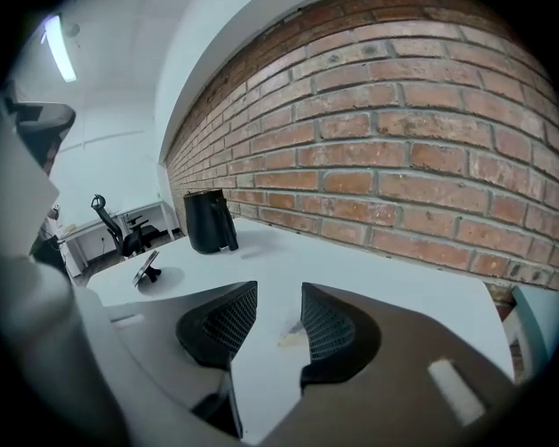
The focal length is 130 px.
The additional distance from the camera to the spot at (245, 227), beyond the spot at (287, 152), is 13.7 cm.
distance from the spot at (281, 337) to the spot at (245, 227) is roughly 37.1 cm
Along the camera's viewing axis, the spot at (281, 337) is 13.3 cm out.
